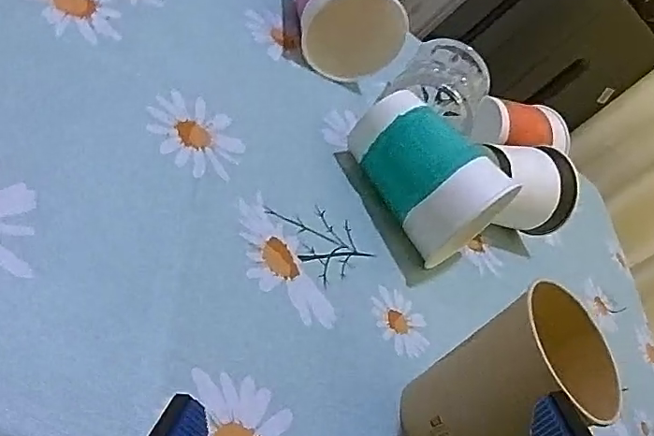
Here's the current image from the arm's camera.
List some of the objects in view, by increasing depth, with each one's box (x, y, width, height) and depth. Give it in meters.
- teal and white cup: [347, 91, 173, 178], 0.315 m
- clear glass cup: [382, 37, 108, 99], 0.389 m
- orange and white cup: [471, 96, 100, 58], 0.464 m

